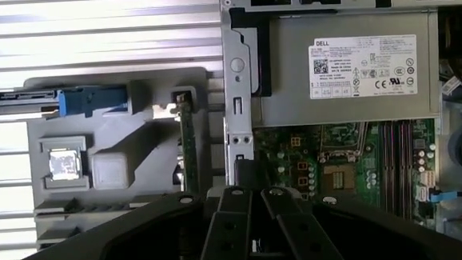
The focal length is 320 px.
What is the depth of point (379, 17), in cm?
22.2
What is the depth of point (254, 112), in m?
0.223
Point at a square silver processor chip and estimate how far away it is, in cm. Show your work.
Pixel: (64, 160)
Edges: (49, 165), (80, 165)
Size in pixels = 80 - 49 = 31 px
True size ≈ 3.5 cm
Distance = focal length * true size / size in pixels = 320 * 3.5 / 31 = 36.1 cm
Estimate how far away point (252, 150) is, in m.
0.210
